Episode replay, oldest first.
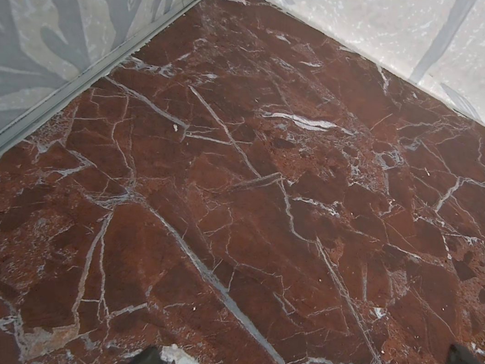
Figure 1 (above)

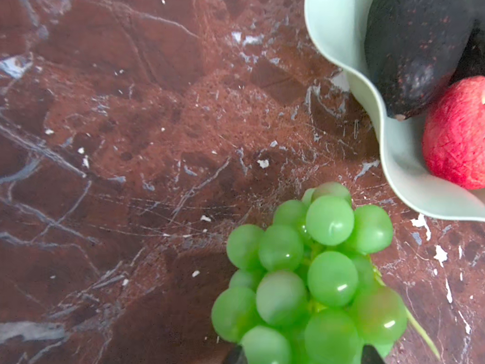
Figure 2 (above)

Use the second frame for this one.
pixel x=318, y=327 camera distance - 98 millimetres.
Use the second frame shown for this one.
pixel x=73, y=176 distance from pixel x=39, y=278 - 44 millimetres.
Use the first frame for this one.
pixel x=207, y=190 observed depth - 328 millimetres.
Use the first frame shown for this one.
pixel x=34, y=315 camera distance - 262 millimetres.
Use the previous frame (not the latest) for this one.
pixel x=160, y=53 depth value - 415 millimetres.
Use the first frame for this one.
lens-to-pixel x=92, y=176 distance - 323 millimetres.
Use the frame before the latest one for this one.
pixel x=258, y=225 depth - 316 millimetres.
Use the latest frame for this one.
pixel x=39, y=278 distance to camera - 154 millimetres.
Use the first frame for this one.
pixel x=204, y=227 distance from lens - 309 millimetres.
